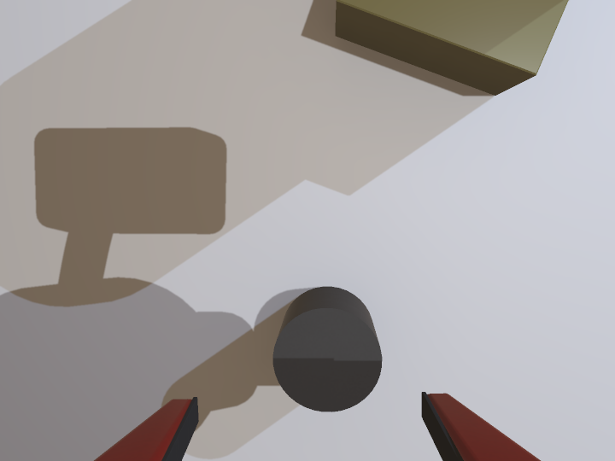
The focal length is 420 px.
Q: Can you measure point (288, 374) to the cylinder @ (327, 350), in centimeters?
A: I'd say 1.6 cm.
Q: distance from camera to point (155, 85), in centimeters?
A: 15.9 cm or so.
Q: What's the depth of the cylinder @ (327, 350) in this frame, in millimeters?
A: Roughly 139 mm from the viewpoint.
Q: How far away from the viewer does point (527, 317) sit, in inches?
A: Roughly 6.4 in from the viewpoint.
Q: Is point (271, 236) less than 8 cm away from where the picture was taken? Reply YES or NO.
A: NO.
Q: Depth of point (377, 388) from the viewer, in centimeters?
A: The depth is 16.9 cm.
